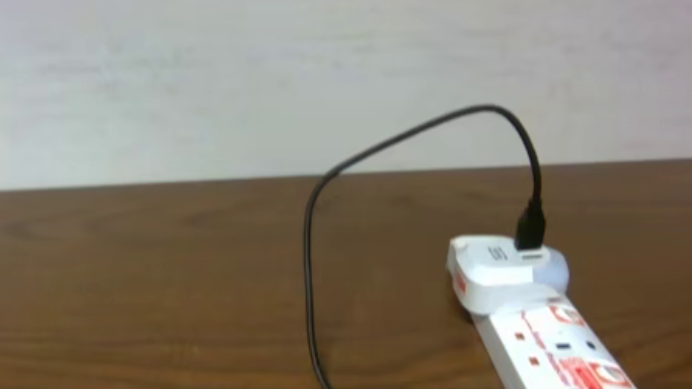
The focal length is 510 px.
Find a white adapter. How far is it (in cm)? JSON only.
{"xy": [550, 355], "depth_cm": 30.1}
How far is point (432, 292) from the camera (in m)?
0.404
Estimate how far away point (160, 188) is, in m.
0.621
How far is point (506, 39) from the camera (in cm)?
54.2
